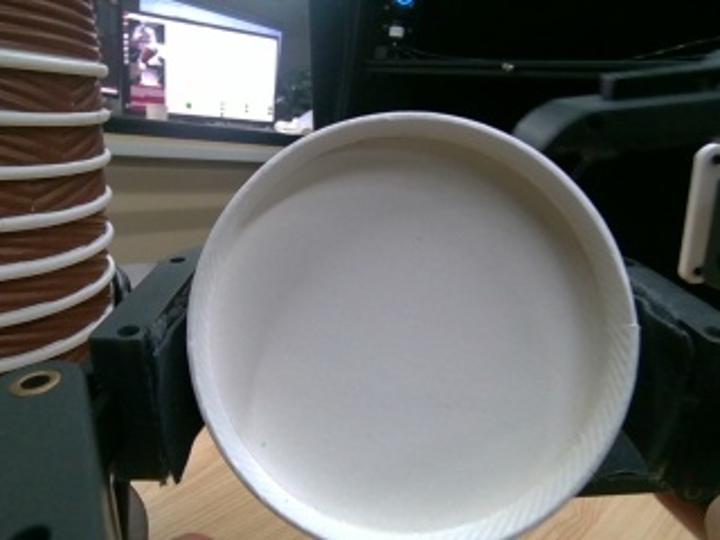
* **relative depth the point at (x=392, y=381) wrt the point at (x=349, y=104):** -142.4 centimeters.
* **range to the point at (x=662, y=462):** 8.1 centimeters.
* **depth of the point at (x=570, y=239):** 8.8 centimeters.
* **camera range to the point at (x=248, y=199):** 8.4 centimeters.
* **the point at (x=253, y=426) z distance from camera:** 8.4 centimeters.
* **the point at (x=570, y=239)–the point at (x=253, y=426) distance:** 6.5 centimeters.
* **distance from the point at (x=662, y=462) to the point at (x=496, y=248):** 4.4 centimeters.
